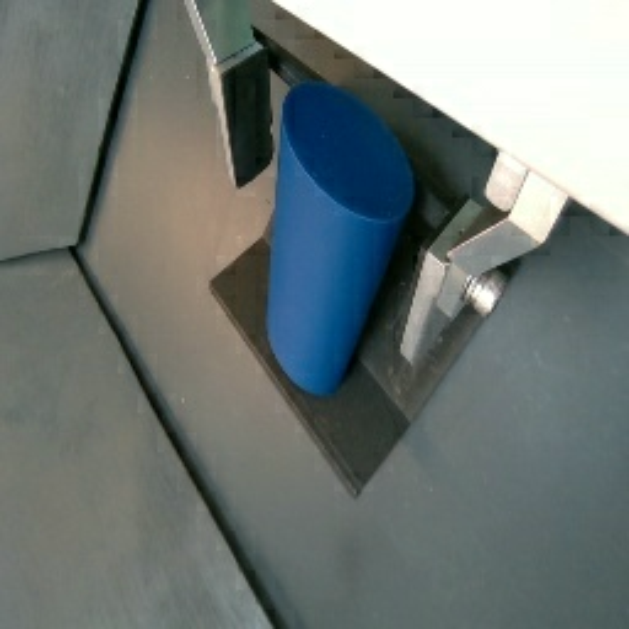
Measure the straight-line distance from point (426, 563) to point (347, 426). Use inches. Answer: 2.9 inches.
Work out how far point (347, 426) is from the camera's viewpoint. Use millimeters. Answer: 193 millimeters.
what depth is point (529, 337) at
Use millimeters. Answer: 170 millimeters.
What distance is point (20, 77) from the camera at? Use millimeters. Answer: 293 millimeters.
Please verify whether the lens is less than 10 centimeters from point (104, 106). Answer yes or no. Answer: No.
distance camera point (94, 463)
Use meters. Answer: 0.292 meters.
